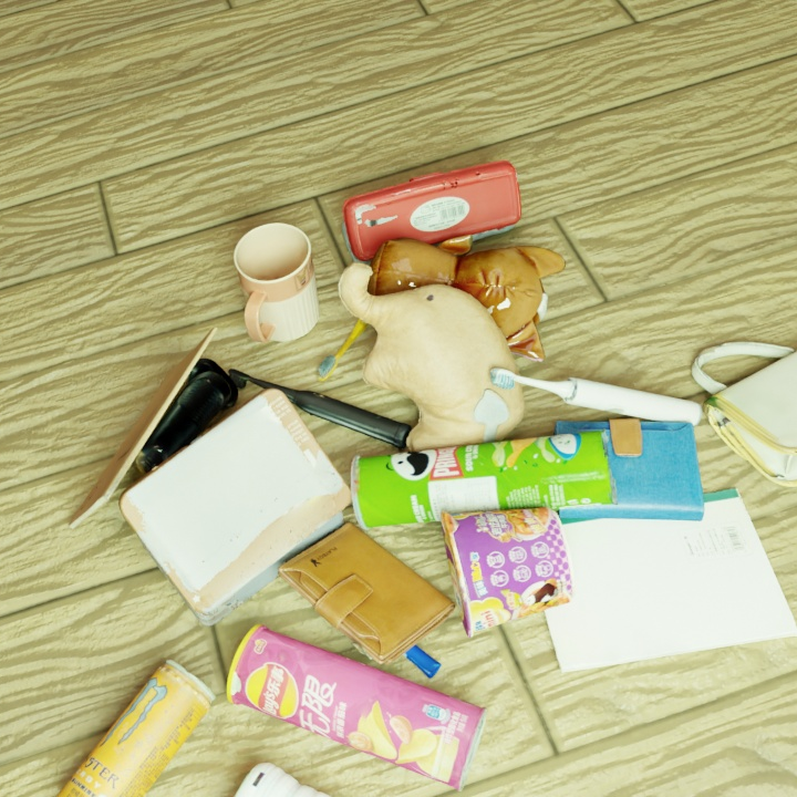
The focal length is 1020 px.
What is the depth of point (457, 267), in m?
1.003
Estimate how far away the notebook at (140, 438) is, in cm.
101.2
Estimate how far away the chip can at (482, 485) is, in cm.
93.9
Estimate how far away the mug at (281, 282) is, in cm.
110.2
